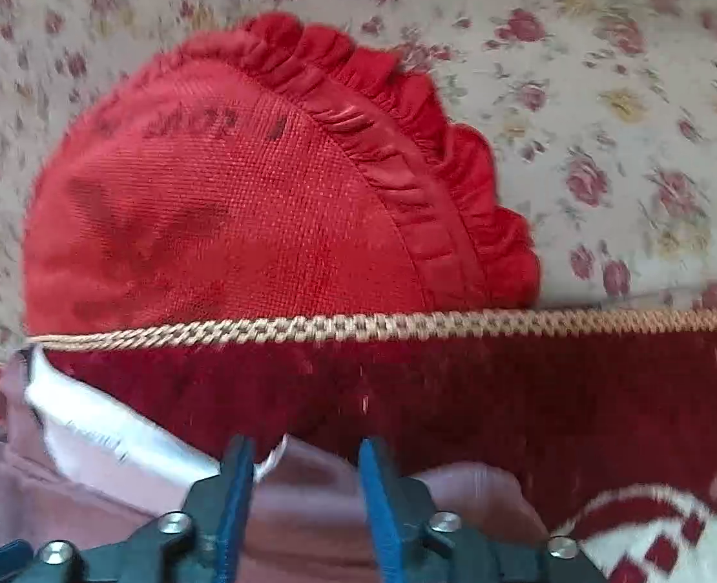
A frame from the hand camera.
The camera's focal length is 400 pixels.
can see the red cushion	Yes
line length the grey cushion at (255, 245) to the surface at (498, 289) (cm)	Not in view
